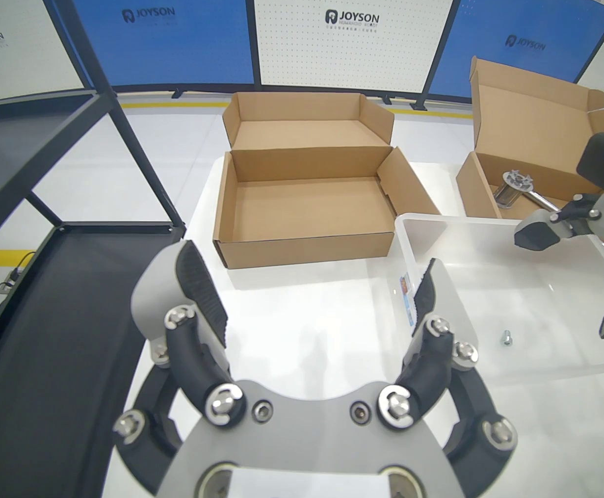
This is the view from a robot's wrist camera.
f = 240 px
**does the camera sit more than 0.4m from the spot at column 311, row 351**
No

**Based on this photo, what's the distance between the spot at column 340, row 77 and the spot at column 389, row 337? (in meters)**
Approx. 2.04m

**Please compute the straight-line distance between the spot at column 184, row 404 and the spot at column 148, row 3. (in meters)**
Approx. 2.42m

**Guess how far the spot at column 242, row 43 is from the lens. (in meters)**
Approx. 1.62m

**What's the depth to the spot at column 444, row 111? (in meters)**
Approx. 2.01m

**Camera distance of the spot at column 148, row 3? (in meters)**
Approx. 1.45m

